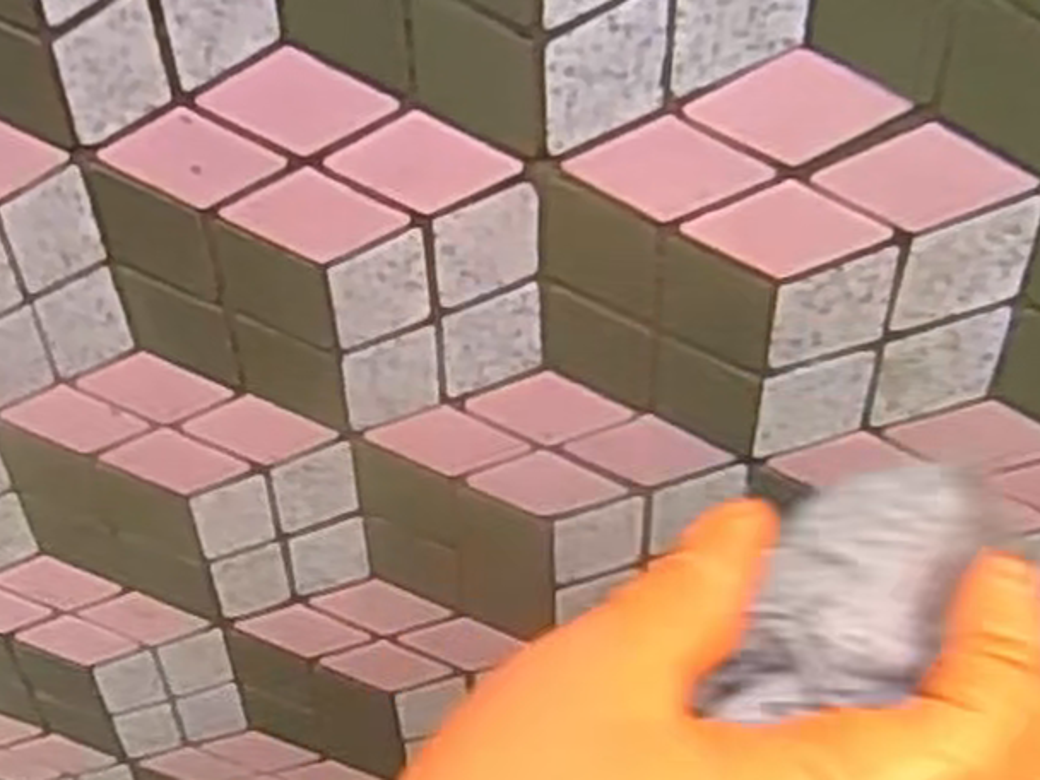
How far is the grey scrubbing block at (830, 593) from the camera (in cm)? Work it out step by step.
Opposite edges: (695, 709), (987, 491)
Physical size ≈ 7.4 cm
Size in pixels = √((987 - 695)² + (709 - 491)²) = 364 px
Focal length ≈ 1370 px
Distance from the camera = focal length × physical size / size in pixels = 1370 × 7.4 / 364 = 27.9 cm
